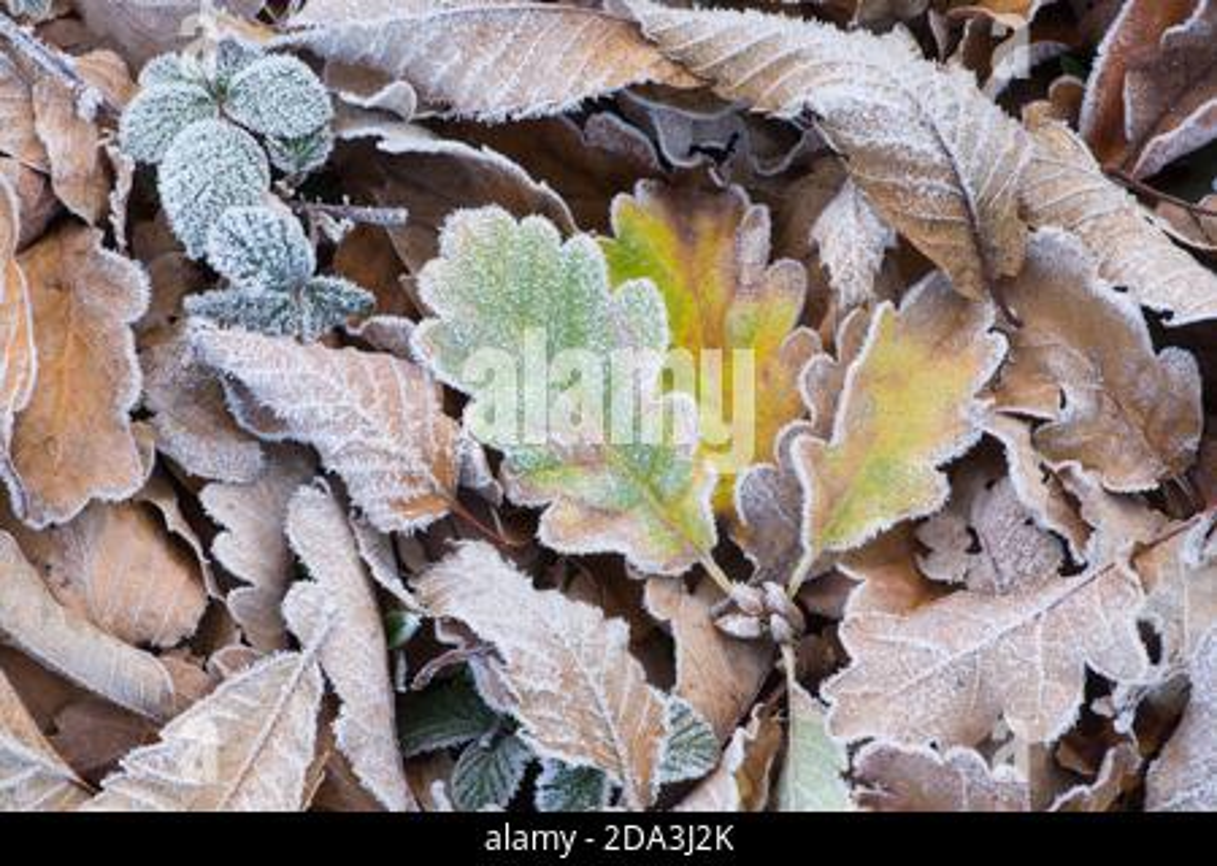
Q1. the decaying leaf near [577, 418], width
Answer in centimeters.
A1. about 4.5 centimeters

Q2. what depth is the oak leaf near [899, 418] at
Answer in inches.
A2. about 21.0 inches

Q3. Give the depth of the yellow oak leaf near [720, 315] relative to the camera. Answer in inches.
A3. about 21.7 inches

